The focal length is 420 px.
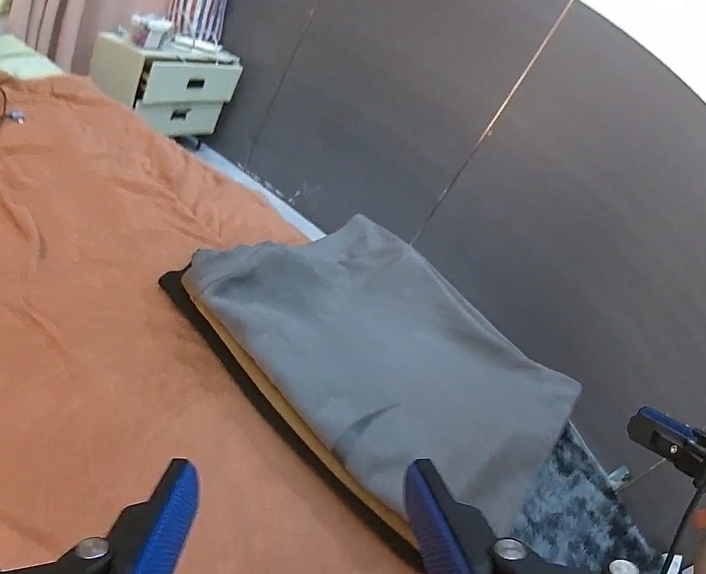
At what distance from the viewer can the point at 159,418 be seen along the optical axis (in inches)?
10.32

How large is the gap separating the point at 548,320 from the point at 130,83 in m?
1.432

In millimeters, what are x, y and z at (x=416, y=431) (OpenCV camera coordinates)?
(51, 108, 301)

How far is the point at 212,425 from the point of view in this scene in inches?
10.98

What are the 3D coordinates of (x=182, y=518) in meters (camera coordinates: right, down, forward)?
(-0.041, 0.056, 0.084)

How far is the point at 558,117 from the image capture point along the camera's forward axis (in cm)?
95.4

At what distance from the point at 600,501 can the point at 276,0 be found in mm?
1994

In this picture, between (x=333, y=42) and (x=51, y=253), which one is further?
(x=333, y=42)

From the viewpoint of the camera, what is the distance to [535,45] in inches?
35.91

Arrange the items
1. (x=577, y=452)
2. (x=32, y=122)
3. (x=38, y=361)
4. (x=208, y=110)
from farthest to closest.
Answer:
(x=208, y=110)
(x=577, y=452)
(x=32, y=122)
(x=38, y=361)

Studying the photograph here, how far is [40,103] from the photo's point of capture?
0.514 meters

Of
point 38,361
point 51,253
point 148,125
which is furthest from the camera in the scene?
point 148,125

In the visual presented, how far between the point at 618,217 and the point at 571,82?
0.373 meters

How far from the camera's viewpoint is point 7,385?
216 millimetres

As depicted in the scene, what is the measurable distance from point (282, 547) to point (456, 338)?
262mm

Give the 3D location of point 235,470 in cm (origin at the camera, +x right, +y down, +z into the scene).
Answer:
(-8.1, 12.8, 26.3)

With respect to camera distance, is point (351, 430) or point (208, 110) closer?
point (351, 430)

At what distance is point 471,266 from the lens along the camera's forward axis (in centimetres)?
121.3

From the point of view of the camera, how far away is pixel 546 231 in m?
1.069

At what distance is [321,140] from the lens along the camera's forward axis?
131.6 cm

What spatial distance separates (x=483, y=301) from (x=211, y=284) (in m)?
1.048

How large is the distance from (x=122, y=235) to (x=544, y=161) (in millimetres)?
1030

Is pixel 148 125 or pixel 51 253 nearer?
pixel 51 253
